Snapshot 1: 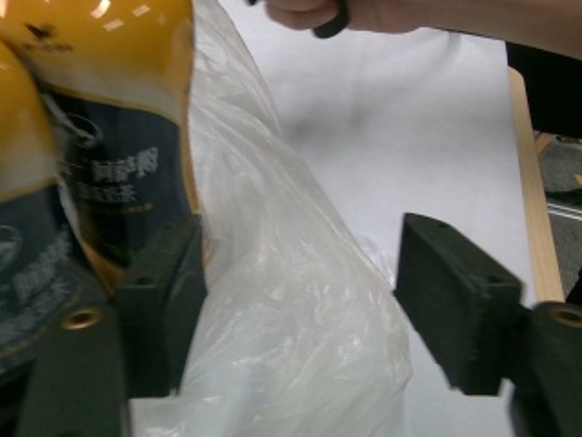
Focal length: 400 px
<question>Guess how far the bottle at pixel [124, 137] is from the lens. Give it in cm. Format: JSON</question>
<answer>{"answer_cm": 11.5}</answer>
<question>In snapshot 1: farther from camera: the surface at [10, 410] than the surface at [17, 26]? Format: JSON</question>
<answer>{"answer": false}</answer>
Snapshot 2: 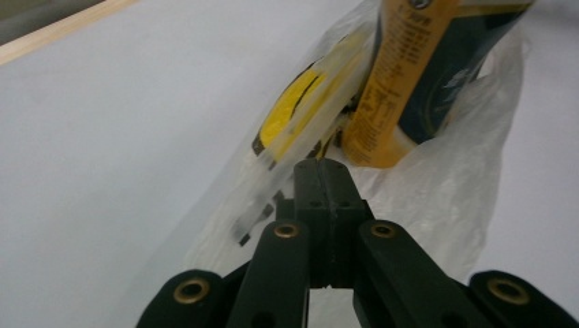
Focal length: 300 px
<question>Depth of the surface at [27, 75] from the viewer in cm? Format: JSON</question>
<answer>{"answer_cm": 25.1}</answer>
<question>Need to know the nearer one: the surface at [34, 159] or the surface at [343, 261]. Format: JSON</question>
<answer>{"answer": "surface at [343, 261]"}</answer>
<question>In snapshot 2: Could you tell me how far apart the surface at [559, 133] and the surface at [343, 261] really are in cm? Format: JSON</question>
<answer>{"answer_cm": 26.5}</answer>
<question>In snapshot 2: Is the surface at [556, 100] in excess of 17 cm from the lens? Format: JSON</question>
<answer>{"answer": true}</answer>
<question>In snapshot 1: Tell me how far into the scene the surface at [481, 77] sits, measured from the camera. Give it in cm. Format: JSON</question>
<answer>{"answer_cm": 37.7}</answer>
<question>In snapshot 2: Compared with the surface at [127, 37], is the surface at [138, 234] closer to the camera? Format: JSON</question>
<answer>{"answer": true}</answer>
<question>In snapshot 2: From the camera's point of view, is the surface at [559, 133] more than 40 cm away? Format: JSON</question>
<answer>{"answer": false}</answer>
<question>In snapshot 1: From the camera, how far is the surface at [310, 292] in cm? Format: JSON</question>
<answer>{"answer_cm": 20.0}</answer>
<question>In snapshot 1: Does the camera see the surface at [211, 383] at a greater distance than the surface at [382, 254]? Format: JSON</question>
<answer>{"answer": false}</answer>
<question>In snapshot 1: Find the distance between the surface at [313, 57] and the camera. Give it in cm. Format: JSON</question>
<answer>{"answer_cm": 36.5}</answer>
